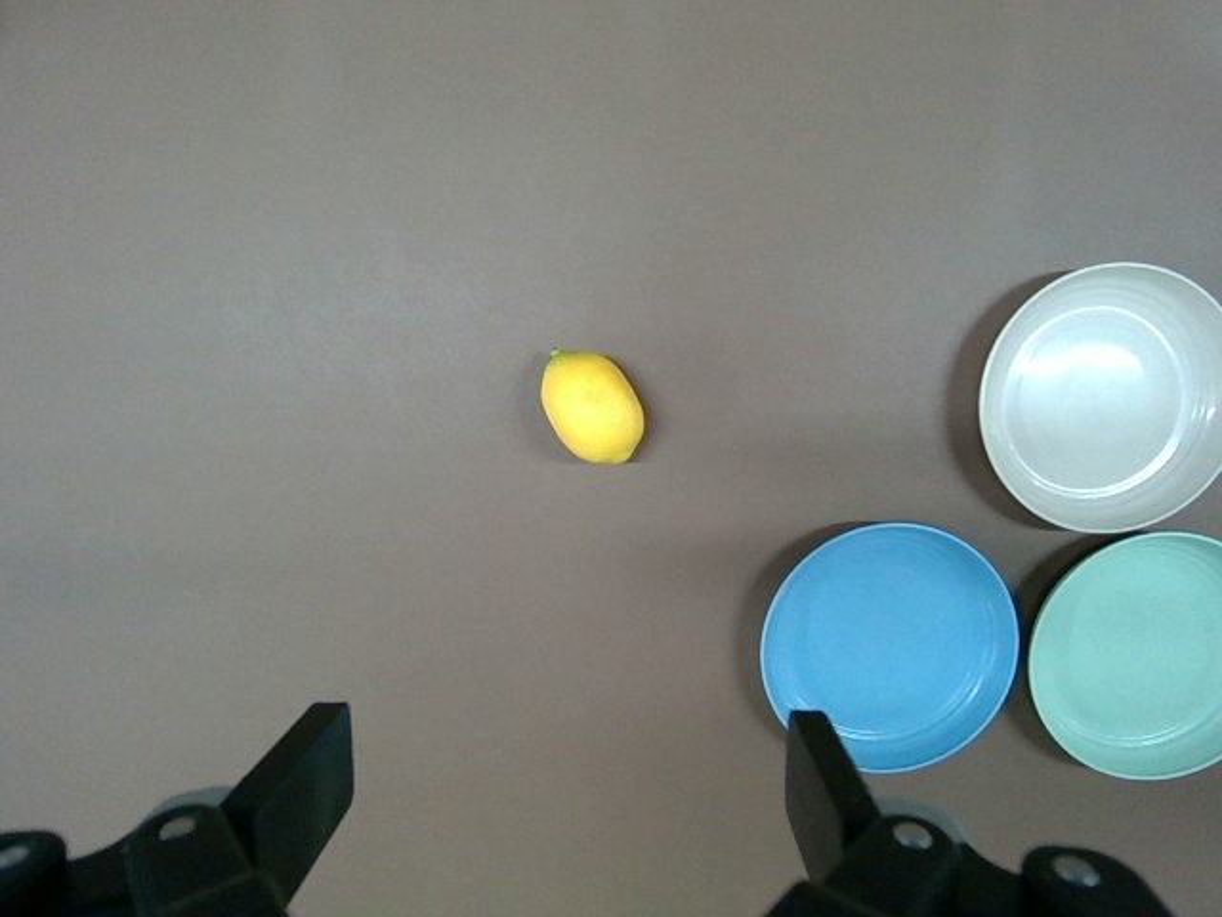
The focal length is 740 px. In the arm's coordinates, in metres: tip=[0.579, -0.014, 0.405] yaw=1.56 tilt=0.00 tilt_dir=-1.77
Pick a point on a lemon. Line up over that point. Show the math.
Lemon: at (592, 405)
Where the gripper would land: (604, 501)
Error right in the picture ≈ -0.005 m
Error up in the picture ≈ 0.073 m
Picture right, in the arm's axes = (cos(yaw), sin(yaw)) = (cos(1.56), sin(1.56)) = (0.011, 1.000)
Picture up, in the arm's axes = (-sin(yaw), cos(yaw)) = (-1.000, 0.011)
Move = error right × picture right + error up × picture up = -0.005 × (0.011, 1.000) + 0.073 × (-1.000, 0.011) = (-0.073, -0.004) m
Target = tip + move = (0.579, -0.014) + (-0.073, -0.004) = (0.506, -0.018) m
Length of the move = √((-0.073)² + (-0.004)²) = 0.073 m
Lined up before moving (within 0.02 m)? 0.073 ≥ 0.02, so no
